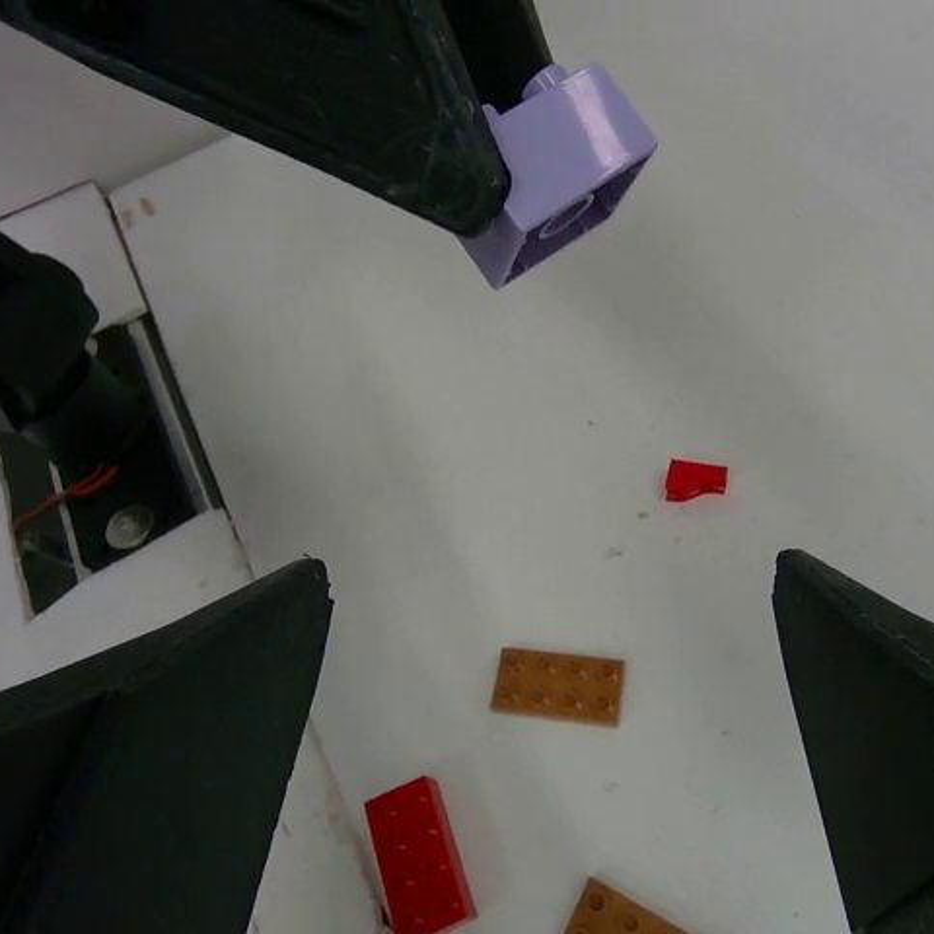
### Say how far the tool tip is from the small red lego at pixel [407, 818].
(A) 19.0 in
(B) 10.0 in
(B) 10.0 in

